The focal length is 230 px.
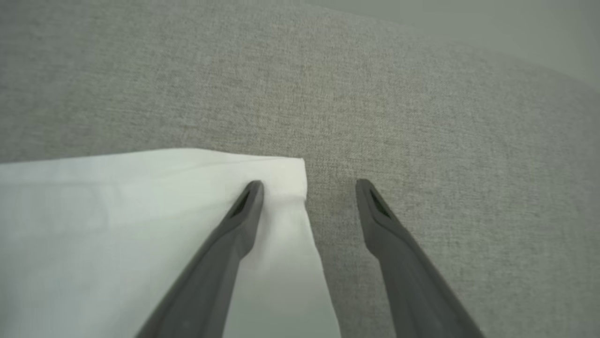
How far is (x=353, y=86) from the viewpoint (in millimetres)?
124

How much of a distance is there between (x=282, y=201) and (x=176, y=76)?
77 millimetres

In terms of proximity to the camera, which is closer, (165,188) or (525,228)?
(165,188)

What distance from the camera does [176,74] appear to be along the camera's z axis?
0.108 meters

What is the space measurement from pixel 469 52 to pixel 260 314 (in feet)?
0.660

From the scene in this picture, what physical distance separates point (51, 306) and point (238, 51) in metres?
0.128

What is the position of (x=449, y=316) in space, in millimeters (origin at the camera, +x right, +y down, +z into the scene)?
(35, 34, 52)

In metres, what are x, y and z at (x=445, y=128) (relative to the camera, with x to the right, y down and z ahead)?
(0.081, -0.022, 0.127)

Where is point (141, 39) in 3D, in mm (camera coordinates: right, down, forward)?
(-78, -64, 111)

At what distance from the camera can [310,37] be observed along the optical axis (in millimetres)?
131

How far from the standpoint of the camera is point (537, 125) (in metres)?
0.145

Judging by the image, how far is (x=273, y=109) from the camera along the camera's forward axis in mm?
112

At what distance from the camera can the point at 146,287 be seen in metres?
0.084

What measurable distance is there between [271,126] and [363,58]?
0.070 metres

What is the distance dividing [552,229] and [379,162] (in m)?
0.113

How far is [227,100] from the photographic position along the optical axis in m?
0.109

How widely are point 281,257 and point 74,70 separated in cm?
12.5

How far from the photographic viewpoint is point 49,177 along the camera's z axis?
0.086 meters

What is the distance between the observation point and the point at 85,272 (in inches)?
3.12

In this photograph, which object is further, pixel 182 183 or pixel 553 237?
pixel 553 237

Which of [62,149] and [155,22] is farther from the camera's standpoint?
[155,22]
